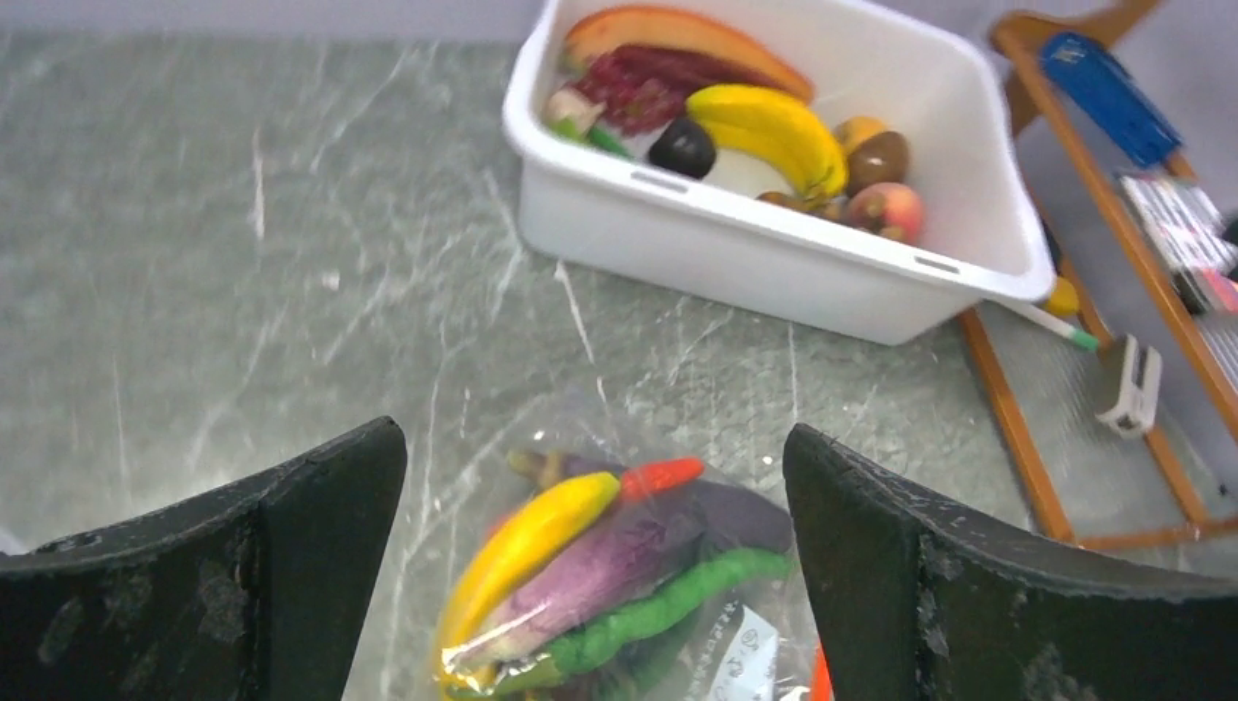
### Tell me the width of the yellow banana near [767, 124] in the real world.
6.7 cm.

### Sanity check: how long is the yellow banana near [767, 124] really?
16.3 cm.

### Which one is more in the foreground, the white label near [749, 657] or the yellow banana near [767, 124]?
The white label.

